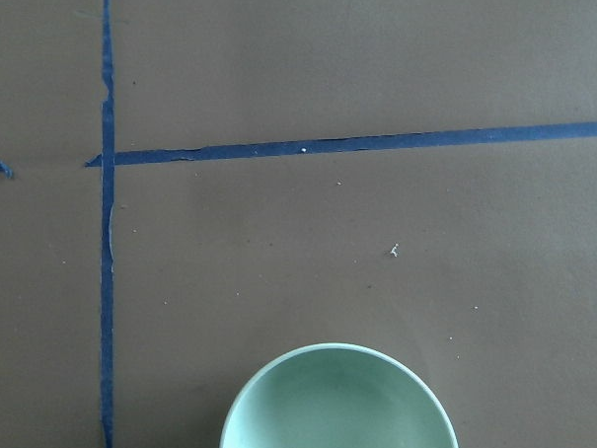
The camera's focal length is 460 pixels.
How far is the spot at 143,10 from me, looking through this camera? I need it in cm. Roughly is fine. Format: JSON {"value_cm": 35}
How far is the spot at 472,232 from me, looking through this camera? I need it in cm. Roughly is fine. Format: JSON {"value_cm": 31}
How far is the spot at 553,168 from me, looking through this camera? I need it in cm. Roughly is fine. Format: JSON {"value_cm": 31}
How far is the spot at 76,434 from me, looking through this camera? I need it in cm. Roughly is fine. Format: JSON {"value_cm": 33}
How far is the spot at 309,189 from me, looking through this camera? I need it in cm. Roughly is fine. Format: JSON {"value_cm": 32}
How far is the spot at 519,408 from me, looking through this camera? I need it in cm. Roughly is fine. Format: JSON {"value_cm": 30}
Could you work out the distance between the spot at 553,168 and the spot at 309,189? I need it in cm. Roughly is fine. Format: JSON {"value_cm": 16}
